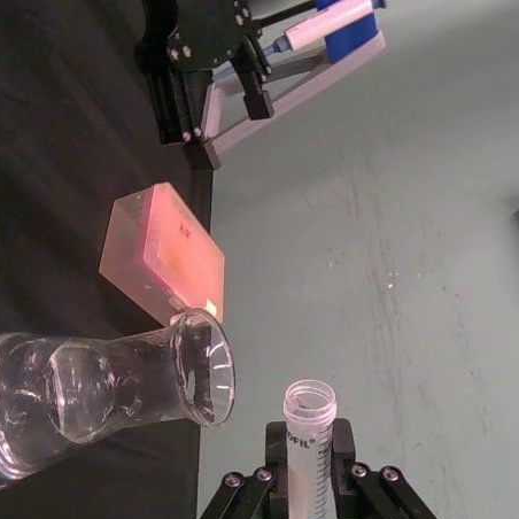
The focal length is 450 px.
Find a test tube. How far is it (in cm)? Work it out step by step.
Pixel: (308, 442)
Opposite edges: (287, 452), (331, 452)
Apparent size = 331 − 287 = 44 px
Physical size ≈ 1.4 cm
Depth = focal length × physical size ÷ apparent size = 450 × 1.4 ÷ 44 = 14.3 cm
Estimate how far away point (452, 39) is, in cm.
113.7
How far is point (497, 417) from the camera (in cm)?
68.1
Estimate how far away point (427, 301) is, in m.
0.811
